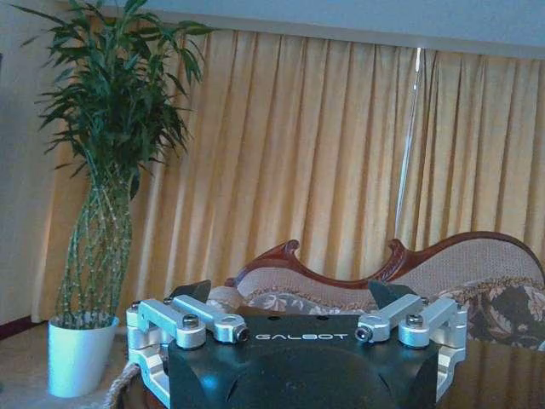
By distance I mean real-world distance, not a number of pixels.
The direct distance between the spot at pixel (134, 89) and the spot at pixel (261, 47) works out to 1.1m.
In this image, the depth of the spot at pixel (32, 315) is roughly 2.4m.
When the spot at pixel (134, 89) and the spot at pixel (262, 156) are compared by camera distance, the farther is the spot at pixel (262, 156).
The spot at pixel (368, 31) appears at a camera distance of 2.2m.
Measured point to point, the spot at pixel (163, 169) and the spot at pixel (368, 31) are 1.7m apart.
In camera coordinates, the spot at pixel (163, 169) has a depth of 2.4m.
